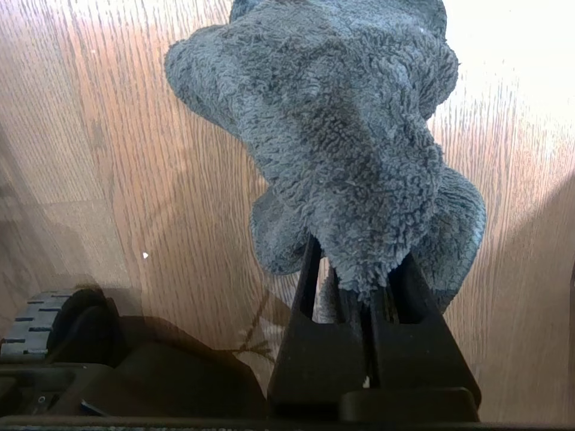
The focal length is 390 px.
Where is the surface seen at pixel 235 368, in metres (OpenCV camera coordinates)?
(-0.076, 0.227, 0.571)

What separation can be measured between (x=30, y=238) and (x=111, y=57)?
0.874 feet

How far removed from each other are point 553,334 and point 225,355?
46.2 centimetres

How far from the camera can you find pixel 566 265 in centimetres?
44.8

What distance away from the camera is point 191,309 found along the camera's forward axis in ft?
1.786

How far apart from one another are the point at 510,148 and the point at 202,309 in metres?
0.441

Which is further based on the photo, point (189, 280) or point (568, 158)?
point (189, 280)

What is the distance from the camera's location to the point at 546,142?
1.308 feet

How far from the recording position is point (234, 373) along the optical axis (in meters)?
0.543

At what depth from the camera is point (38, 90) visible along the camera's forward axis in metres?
0.452

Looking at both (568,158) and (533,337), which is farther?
(533,337)

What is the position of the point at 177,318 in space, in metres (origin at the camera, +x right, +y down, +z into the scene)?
(-0.153, 0.145, 0.552)

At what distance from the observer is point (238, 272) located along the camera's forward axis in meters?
0.513

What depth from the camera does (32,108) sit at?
46.0 cm

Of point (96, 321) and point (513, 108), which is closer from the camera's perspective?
point (513, 108)

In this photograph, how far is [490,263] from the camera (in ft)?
1.516

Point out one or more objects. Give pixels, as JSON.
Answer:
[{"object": "cloth", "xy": [343, 137]}]

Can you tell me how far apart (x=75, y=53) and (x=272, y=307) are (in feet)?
1.242
